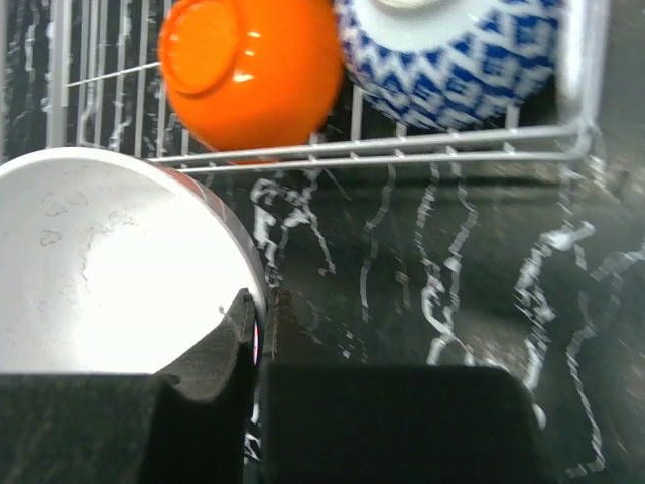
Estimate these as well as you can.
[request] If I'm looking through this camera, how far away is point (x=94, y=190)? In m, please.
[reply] Roughly 0.142 m
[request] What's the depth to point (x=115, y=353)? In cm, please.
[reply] Roughly 16.3 cm
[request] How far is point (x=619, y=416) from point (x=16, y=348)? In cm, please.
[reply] Roughly 27.5 cm
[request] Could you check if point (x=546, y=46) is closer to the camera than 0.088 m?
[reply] No
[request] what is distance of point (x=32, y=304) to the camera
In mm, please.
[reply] Roughly 152 mm
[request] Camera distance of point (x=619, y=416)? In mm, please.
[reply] Roughly 228 mm
